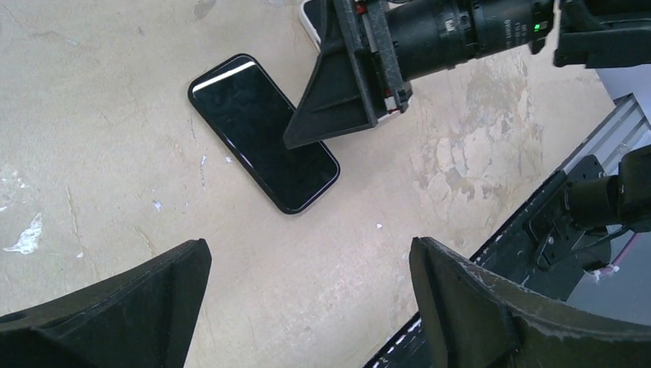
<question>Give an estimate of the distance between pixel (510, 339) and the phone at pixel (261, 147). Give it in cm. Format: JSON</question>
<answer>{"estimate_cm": 28.8}</answer>
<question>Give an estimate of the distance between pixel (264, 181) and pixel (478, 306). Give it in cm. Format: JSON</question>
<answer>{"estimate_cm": 26.3}</answer>
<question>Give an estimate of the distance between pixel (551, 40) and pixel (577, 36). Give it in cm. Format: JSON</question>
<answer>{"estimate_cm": 44.2}</answer>
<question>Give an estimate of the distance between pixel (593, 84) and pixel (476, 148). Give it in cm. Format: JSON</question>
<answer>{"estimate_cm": 32.0}</answer>
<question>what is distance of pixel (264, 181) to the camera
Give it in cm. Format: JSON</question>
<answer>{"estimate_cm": 33.2}</answer>
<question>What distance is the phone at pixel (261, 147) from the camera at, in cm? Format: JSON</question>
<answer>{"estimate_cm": 33.6}</answer>
